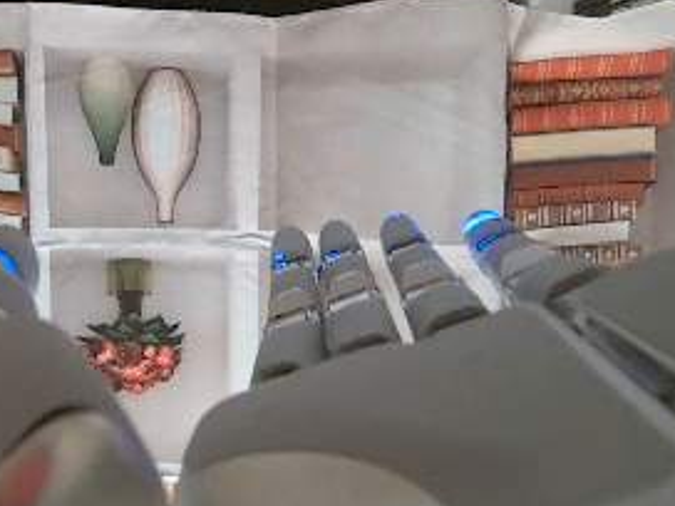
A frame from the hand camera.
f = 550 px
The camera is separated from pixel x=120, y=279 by 0.47 m.
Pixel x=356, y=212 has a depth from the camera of 0.49 m.
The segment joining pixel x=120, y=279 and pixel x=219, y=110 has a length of 0.17 m.
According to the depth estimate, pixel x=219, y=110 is 0.47 m from the camera.
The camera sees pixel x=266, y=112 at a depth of 0.48 m.
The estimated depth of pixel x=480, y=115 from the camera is 0.45 m.
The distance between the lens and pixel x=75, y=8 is 0.41 m.
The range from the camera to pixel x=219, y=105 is 0.47 m.
